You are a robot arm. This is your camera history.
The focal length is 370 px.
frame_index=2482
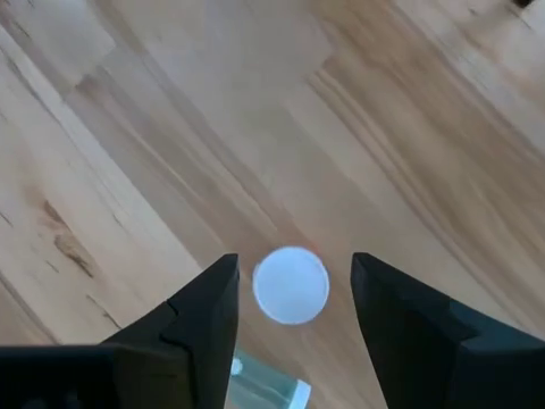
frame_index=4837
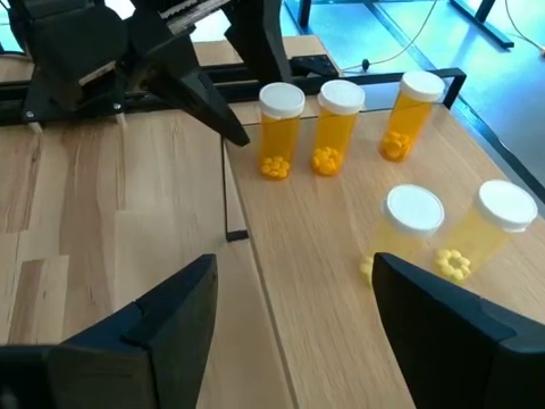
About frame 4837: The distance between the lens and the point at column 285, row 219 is 0.233 meters.
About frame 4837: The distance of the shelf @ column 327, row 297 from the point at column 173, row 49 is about 0.161 meters.
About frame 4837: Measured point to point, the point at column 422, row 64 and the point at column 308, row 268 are 2.492 meters apart.
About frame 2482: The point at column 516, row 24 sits 0.181 meters from the camera.
